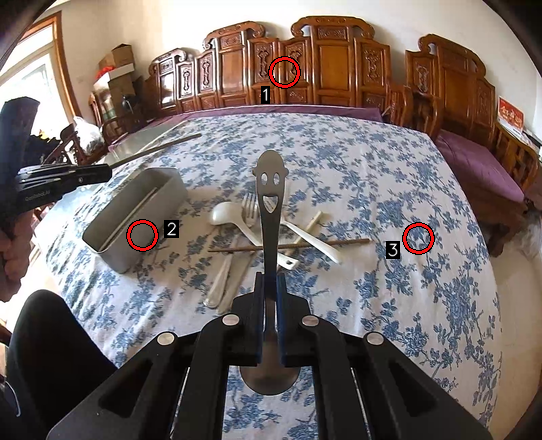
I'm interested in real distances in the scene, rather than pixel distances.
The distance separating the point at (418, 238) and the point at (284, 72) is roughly 1332 mm.
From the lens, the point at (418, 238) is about 245 mm away.
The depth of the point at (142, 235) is 286 mm.
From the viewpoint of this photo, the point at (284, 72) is 1080 mm away.
